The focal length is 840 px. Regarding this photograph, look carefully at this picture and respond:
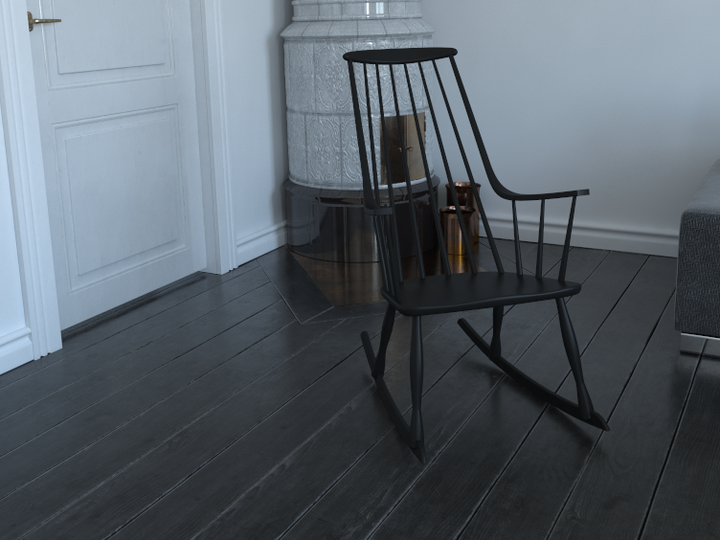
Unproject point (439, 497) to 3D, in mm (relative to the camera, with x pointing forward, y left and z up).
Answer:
(2049, -187, -533)

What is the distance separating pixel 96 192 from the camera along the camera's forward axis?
3.12m

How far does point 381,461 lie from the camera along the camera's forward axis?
2211 millimetres

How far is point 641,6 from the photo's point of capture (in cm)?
362

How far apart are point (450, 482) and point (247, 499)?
1.61 feet

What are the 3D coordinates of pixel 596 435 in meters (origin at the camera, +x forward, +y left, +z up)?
(2.32, -0.63, -0.44)

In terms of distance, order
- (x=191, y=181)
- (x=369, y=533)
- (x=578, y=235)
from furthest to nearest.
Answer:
1. (x=578, y=235)
2. (x=191, y=181)
3. (x=369, y=533)

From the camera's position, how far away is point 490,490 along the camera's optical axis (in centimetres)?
209

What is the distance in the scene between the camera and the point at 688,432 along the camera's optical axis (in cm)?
232

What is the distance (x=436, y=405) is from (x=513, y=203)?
637 mm

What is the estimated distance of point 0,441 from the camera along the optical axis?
92.1 inches

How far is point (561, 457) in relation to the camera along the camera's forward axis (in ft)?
7.27

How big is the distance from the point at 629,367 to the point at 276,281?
1.55 m

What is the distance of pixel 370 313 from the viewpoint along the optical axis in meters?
3.24

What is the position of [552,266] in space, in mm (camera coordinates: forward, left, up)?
(3768, -853, 18)

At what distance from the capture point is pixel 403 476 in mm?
2139

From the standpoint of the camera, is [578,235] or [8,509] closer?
[8,509]

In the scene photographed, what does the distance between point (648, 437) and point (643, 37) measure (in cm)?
205

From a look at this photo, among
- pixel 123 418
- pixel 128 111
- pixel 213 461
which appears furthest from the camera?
pixel 128 111

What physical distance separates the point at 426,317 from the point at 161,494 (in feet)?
4.52

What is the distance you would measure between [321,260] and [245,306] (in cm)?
66

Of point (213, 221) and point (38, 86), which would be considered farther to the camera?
point (213, 221)

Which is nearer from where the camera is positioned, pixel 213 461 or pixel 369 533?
pixel 369 533
